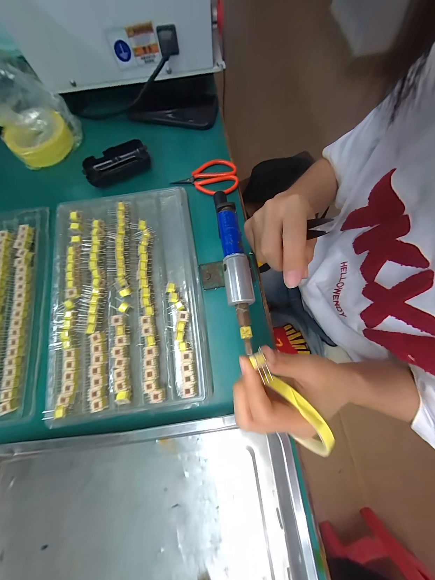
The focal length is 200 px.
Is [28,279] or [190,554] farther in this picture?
[28,279]

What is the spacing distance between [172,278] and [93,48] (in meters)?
0.431

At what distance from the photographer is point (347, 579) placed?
0.607m

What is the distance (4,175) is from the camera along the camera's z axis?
377 mm

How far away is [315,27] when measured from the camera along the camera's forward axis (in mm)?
702

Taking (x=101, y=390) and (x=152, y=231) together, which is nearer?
(x=101, y=390)

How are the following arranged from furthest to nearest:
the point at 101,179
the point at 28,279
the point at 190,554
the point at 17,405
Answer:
the point at 101,179 → the point at 28,279 → the point at 17,405 → the point at 190,554

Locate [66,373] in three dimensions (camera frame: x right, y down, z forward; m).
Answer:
(-0.192, 0.106, 0.260)

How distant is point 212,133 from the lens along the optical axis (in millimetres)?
408

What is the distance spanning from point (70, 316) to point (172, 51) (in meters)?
0.439

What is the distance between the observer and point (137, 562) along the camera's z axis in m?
0.231

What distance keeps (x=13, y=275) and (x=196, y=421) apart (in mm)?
334

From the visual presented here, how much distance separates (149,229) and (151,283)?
0.290ft

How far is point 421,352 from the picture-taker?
23.5 cm

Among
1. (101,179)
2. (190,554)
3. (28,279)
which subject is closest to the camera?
(190,554)

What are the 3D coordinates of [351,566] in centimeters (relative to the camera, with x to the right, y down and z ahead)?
(41.9, 86.6, 64.0)

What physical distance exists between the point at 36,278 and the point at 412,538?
245.6 cm

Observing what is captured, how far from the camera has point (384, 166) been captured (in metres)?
0.255

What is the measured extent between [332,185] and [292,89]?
0.733m

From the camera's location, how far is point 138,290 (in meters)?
0.292

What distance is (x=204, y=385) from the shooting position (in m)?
0.259

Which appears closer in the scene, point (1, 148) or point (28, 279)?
point (28, 279)

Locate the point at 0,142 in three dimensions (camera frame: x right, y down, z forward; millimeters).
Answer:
(-387, -262, 364)
